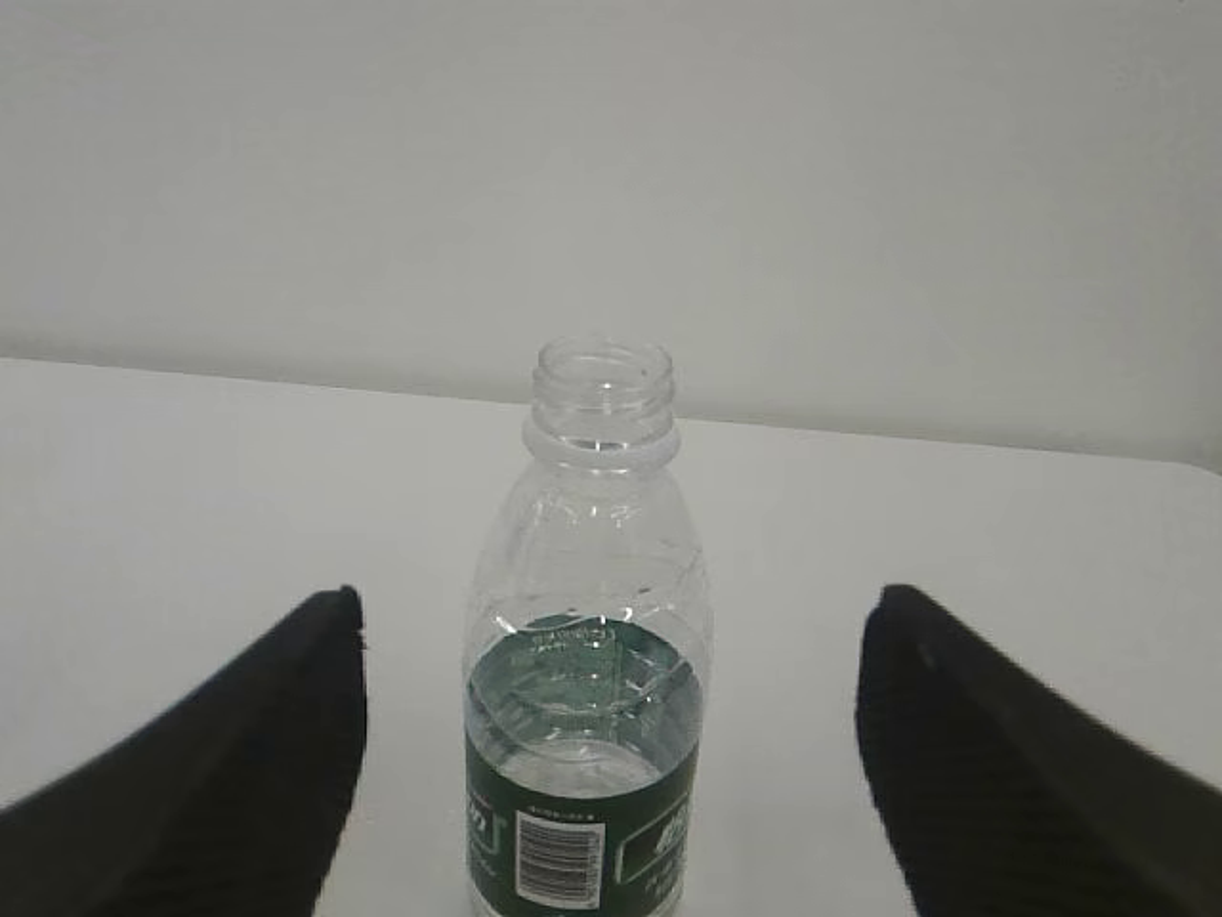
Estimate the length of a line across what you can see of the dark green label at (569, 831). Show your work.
Real size: about 5.4 cm
Opposite edges: (468, 826), (683, 837)
Size in the image = sqrt((683 - 468)^2 + (837 - 826)^2) = 215 px
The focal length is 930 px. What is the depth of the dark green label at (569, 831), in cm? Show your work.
Distance from the camera = focal length * real size / size in the image = 930 * 5.4 / 215 = 23.4 cm
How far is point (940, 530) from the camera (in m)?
0.462
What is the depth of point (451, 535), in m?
0.429
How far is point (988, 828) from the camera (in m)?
0.083
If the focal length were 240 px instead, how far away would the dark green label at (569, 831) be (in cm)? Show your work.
Distance from the camera = focal length * real size / size in the image = 240 * 5.4 / 215 = 6.0 cm
